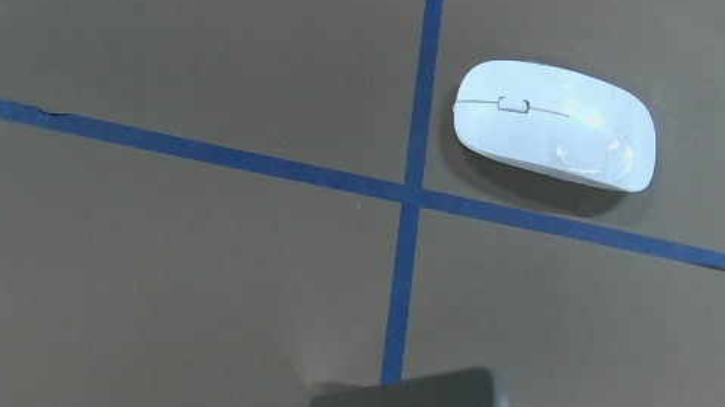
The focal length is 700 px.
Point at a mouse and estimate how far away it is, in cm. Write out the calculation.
Pixel: (563, 124)
Edge pixels: (458, 95), (655, 148)
Apparent size = sqrt((655 - 458)^2 + (148 - 95)^2) = 204 px
Physical size: about 11.0 cm
Distance = focal length * physical size / apparent size = 700 * 11.0 / 204 = 37.7 cm
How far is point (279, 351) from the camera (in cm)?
32.2
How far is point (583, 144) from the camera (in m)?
0.358
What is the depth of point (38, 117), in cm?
32.8
